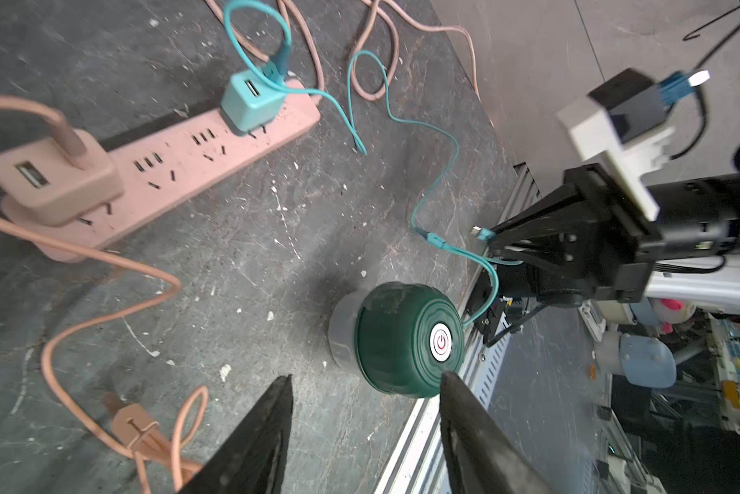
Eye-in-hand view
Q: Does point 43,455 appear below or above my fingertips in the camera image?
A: Below
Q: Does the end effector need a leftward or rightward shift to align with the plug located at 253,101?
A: Left
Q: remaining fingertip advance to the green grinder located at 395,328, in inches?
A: 3.6 in
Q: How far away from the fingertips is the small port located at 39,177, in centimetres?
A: 17.4 cm
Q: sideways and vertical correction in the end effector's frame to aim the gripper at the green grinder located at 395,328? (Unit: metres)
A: Right by 0.022 m / down by 0.061 m
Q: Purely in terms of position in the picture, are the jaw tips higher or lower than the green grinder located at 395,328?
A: Lower
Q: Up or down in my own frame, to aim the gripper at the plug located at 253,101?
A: Up
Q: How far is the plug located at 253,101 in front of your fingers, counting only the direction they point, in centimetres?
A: 15.6 cm
